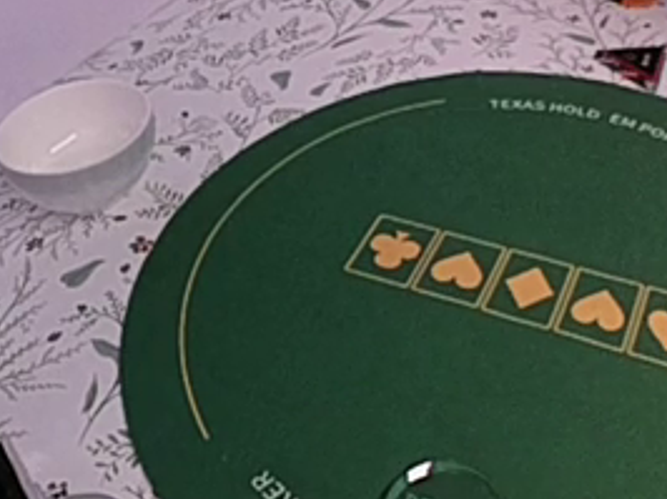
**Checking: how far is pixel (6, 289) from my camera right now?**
545 millimeters

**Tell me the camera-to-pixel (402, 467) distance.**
425 millimeters

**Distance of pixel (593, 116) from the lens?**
631 millimeters

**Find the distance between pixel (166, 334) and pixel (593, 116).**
357 millimeters

